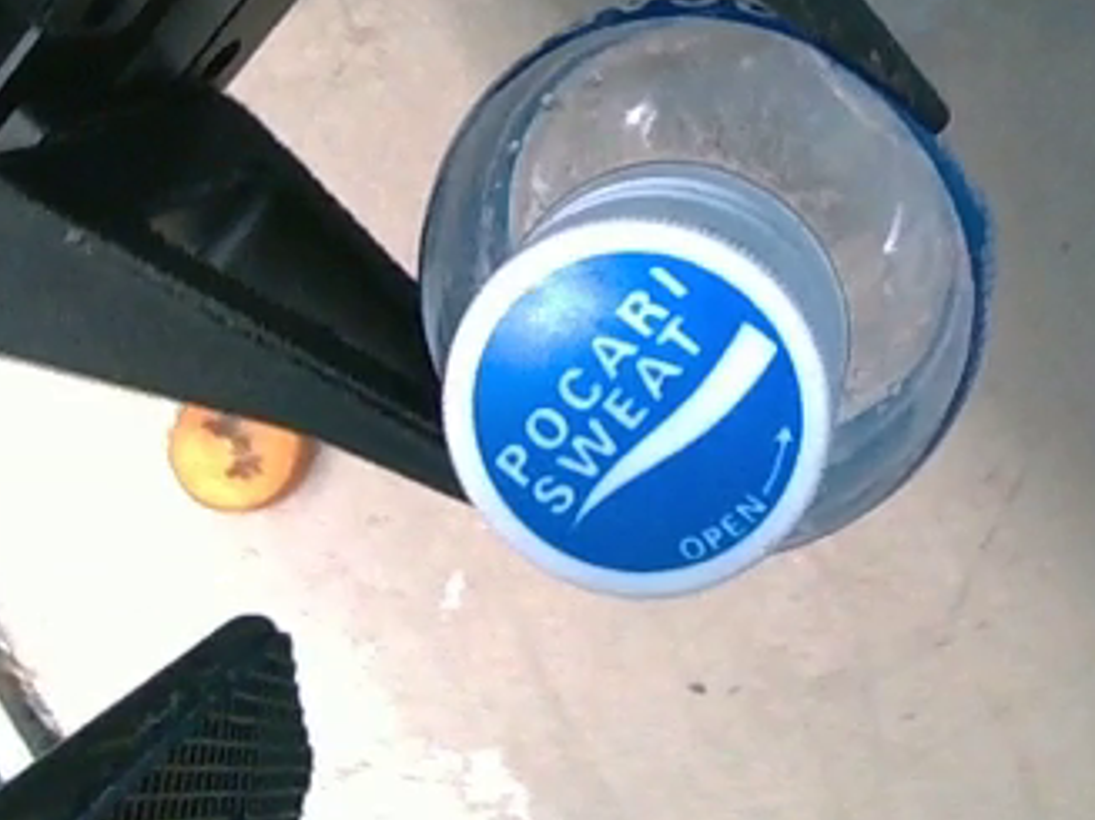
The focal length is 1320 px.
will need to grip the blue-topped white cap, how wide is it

roughly 3.3cm

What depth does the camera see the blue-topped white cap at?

roughly 9.7cm

